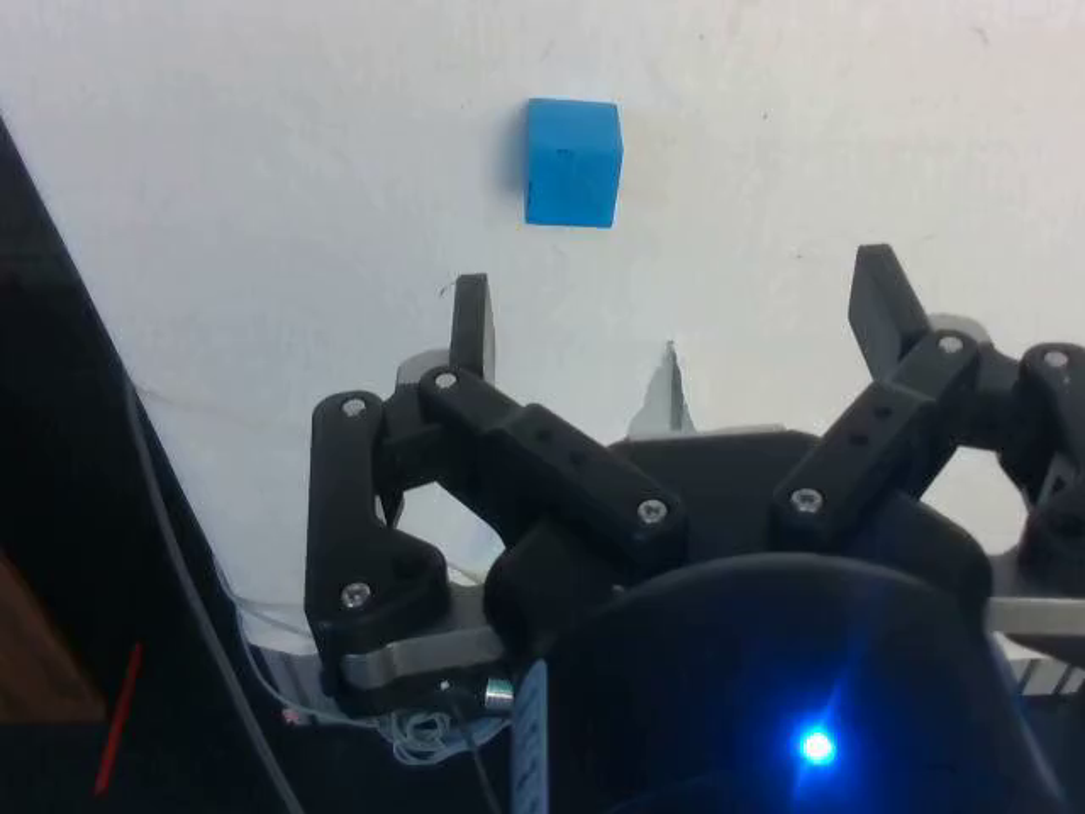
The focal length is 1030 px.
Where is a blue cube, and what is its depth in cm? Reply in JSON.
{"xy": [573, 161], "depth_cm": 54.2}
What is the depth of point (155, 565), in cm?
122.4
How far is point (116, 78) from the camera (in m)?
0.565
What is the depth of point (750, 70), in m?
0.562
